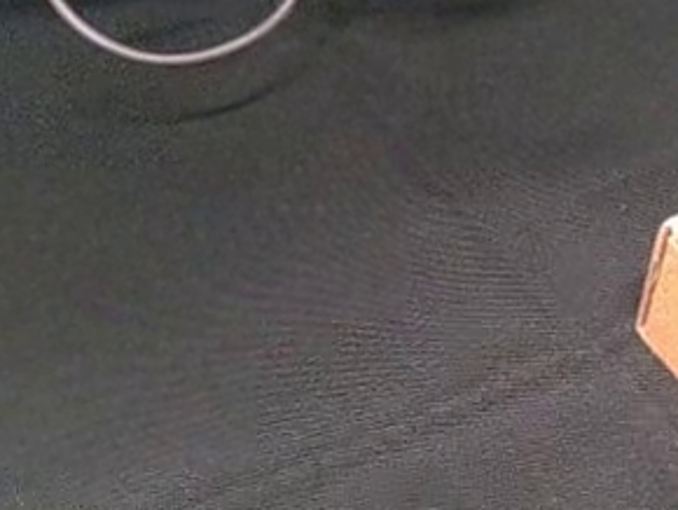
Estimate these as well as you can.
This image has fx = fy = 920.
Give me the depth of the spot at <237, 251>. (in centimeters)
approximately 26.8 centimeters
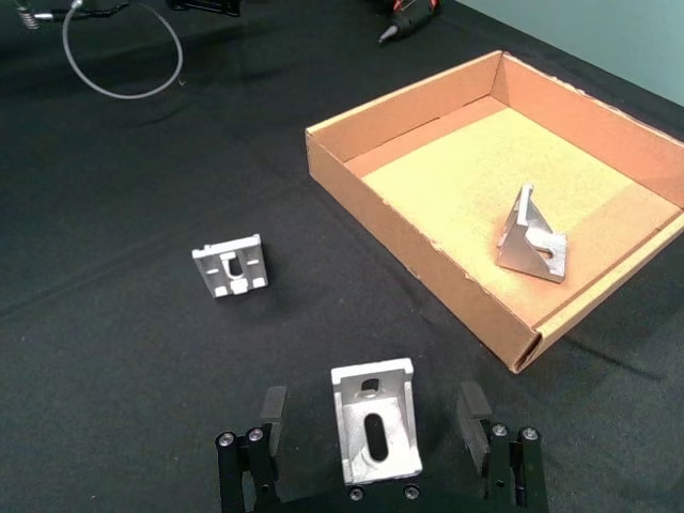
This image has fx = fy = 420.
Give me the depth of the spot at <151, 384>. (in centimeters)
approximately 22.0 centimeters
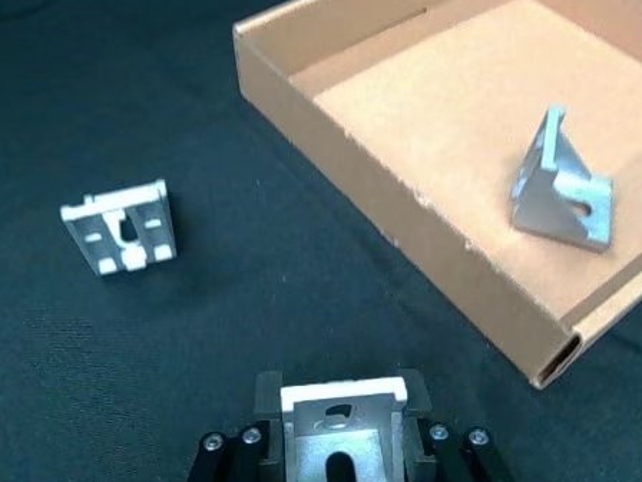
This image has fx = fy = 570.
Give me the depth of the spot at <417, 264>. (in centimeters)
approximately 23.5 centimeters
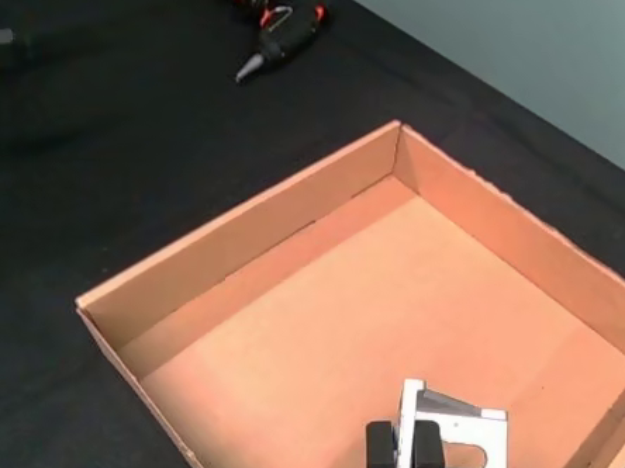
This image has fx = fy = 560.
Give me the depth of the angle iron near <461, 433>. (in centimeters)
approximately 15.0 centimeters
